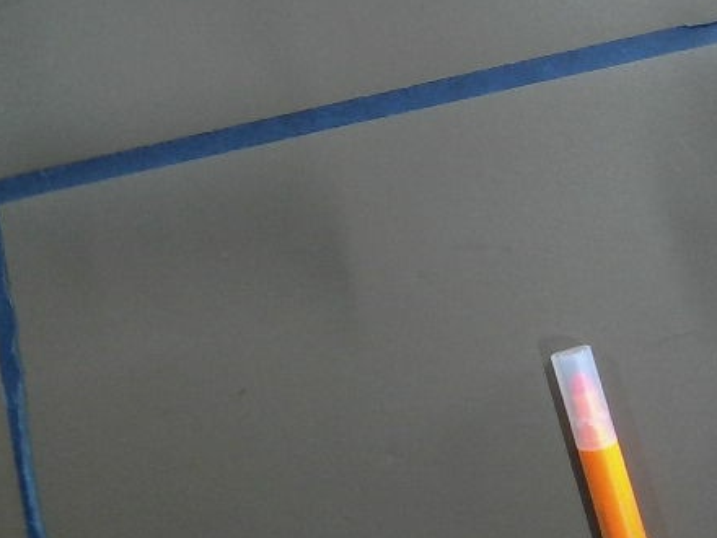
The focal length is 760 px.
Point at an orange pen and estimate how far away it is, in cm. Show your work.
Position in the image: (597, 445)
Edges: (582, 466), (621, 455)
Size in pixels = sqrt((621 - 582)^2 + (466 - 455)^2) = 41 px
Real size ≈ 1.6 cm
Depth = focal length * real size / size in pixels = 760 * 1.6 / 41 = 29.7 cm
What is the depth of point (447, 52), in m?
0.31
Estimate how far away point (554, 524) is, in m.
0.29
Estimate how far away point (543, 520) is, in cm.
29.4
